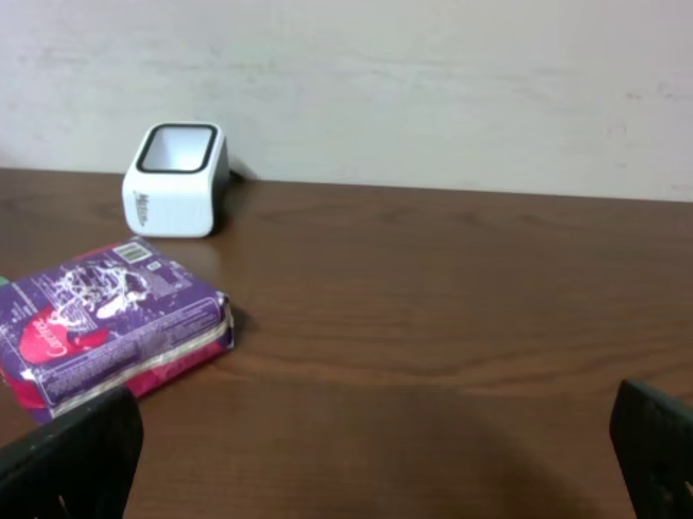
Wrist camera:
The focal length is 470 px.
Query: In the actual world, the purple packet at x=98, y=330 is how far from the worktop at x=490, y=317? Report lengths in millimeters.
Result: The 3D distance between the purple packet at x=98, y=330 and the worktop at x=490, y=317 comes to 283 mm.
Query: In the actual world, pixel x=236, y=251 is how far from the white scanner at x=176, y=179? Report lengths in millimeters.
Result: The 3D distance between pixel x=236, y=251 and the white scanner at x=176, y=179 comes to 91 mm.
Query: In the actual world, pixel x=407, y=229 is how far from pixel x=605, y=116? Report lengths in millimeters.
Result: The 3D distance between pixel x=407, y=229 and pixel x=605, y=116 comes to 290 mm.
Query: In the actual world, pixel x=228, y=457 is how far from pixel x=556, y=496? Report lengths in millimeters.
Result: The 3D distance between pixel x=228, y=457 and pixel x=556, y=496 comes to 185 mm.
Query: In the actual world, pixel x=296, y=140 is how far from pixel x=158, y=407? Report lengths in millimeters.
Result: The 3D distance between pixel x=296, y=140 and pixel x=158, y=407 comes to 391 mm.
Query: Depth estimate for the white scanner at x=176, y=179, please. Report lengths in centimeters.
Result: The range from the camera to the white scanner at x=176, y=179 is 46.7 cm.
